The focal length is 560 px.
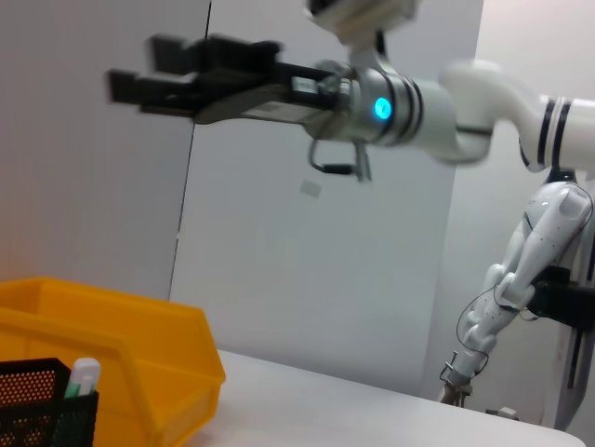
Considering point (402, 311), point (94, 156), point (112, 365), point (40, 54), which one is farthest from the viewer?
point (402, 311)

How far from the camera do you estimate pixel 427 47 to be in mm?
798

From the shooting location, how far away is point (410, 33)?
801 mm

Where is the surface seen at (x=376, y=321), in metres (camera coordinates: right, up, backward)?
(0.122, -0.139, -0.821)

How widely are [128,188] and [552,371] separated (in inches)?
66.40

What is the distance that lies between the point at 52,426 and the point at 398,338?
0.580m

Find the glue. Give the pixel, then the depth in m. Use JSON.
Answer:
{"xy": [85, 377], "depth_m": 0.321}

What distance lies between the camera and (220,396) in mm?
662

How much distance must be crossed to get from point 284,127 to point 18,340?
500 millimetres

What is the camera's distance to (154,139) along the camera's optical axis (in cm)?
77.3

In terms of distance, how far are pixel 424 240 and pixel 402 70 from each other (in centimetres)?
24.3

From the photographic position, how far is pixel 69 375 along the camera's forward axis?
0.370 m

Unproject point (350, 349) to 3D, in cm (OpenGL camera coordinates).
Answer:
(8.5, -18.1, -82.7)

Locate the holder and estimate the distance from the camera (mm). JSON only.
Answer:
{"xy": [42, 405], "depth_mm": 307}

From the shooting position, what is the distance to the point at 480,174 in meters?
2.419

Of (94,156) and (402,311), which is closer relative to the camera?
(94,156)

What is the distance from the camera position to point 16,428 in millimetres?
299

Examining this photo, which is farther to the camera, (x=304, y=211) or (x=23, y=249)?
(x=304, y=211)

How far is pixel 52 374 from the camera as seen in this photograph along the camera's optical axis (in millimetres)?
382
